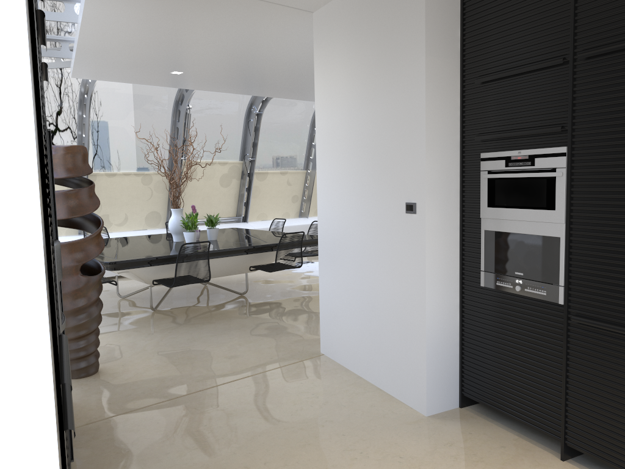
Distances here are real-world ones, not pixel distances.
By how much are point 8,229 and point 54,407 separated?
1.18 feet

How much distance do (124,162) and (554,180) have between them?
762 centimetres

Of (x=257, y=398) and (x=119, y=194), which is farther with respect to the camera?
(x=119, y=194)

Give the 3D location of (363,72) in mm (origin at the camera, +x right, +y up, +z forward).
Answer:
(364, 1152, 3862)

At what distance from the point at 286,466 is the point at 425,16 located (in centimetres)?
268

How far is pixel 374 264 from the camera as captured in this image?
3.89 m

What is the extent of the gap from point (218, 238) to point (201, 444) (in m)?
4.46

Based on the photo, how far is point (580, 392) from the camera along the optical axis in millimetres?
2763

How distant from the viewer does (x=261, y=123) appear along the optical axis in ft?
34.2

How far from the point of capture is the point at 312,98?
9177 millimetres

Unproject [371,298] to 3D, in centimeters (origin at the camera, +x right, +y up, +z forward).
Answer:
(43, -47, 396)

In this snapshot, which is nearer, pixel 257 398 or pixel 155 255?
pixel 257 398

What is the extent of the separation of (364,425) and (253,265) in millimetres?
3704

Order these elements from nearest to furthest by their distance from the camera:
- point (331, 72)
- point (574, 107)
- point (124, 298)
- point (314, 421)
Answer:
1. point (574, 107)
2. point (314, 421)
3. point (331, 72)
4. point (124, 298)

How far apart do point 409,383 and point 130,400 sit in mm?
1951

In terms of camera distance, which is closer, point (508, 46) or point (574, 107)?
point (574, 107)

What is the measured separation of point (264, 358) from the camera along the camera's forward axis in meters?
4.67

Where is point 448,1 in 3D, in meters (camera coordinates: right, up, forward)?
(0.82, 1.41, 3.28)

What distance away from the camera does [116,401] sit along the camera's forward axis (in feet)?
12.5

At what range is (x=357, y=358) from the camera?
4.20m

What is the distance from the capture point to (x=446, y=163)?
11.1 ft

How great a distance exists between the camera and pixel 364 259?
4020 millimetres

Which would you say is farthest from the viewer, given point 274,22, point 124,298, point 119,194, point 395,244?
point 119,194
